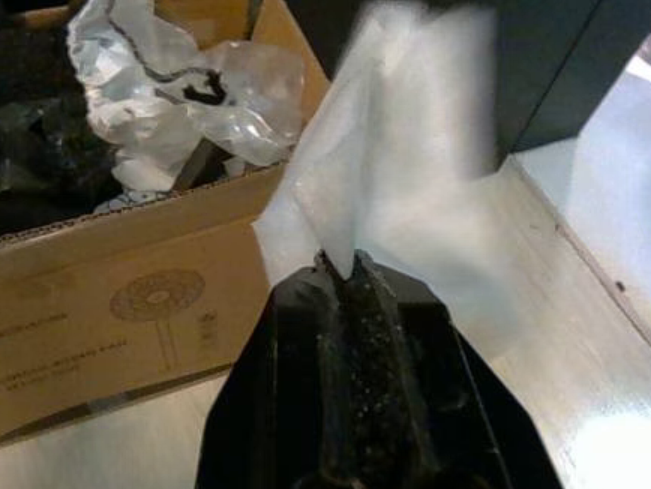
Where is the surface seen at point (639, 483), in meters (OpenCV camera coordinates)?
(0.310, 0.237, 0.633)

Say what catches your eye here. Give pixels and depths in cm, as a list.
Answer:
- black bag [24,170]: 44.3 cm

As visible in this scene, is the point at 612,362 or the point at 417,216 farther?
the point at 612,362

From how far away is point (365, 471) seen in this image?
0.210 ft

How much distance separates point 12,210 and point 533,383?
0.543m

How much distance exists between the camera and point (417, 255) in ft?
0.421

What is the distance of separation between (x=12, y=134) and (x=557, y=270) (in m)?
0.625

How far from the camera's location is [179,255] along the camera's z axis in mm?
378

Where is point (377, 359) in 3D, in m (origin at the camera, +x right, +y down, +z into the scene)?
(0.006, 0.014, 0.073)

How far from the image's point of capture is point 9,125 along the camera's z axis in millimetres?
423

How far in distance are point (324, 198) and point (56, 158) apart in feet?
1.303

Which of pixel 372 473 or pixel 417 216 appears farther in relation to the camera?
pixel 417 216

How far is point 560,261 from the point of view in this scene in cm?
77.6

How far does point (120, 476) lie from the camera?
0.524 m

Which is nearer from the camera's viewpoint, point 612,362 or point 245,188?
point 245,188

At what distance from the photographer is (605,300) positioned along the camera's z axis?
0.756 m

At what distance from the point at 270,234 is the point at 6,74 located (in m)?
0.392

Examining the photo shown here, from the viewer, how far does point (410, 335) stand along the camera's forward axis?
0.075 meters
